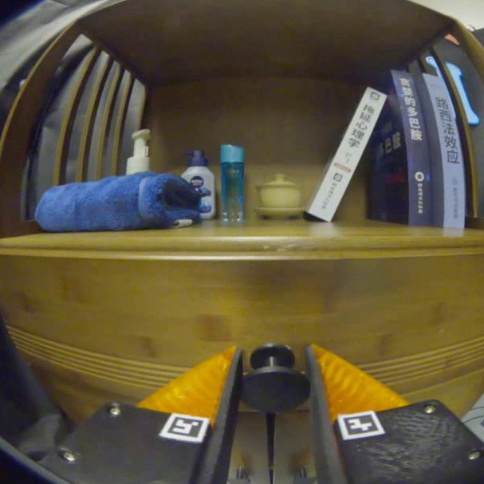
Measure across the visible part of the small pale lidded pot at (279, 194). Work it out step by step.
Actual size ≈ 6.8 cm
Edge pixels: (258, 196), (301, 196)
Size in pixels = 301 - 258 = 43 px
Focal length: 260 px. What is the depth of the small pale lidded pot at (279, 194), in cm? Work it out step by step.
Depth = focal length × actual size / size in pixels = 260 × 6.8 / 43 = 41.1 cm
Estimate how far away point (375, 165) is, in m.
0.41
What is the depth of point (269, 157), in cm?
48.4
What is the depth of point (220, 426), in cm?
7.1
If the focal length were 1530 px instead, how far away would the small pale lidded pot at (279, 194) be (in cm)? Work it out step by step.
Depth = focal length × actual size / size in pixels = 1530 × 6.8 / 43 = 242.0 cm
